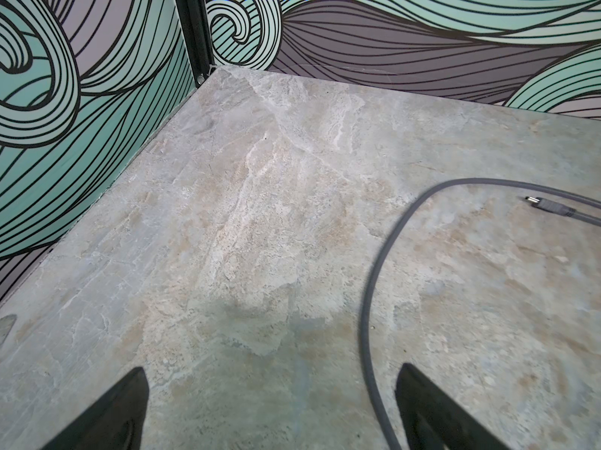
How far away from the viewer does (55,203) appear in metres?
0.217

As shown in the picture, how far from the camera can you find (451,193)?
258 mm

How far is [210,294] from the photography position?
0.601ft

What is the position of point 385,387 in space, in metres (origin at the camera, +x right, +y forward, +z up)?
(0.051, 0.159, -0.093)

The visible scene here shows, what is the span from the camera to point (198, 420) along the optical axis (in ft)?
0.458

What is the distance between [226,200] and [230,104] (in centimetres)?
17.1

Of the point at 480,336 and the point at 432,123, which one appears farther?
the point at 432,123

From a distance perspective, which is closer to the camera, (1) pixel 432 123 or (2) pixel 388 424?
(2) pixel 388 424

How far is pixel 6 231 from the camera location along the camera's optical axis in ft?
0.611

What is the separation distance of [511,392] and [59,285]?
324 millimetres

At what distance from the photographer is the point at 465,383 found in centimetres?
16.4

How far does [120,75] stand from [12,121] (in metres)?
0.119

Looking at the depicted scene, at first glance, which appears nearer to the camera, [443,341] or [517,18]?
[443,341]

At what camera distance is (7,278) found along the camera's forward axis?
0.623ft

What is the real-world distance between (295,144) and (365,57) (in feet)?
0.607

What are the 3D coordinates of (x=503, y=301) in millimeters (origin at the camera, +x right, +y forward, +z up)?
(144, 198, -51)

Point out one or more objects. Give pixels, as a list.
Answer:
- grey cable (368, 294)

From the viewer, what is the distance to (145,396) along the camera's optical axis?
84 mm
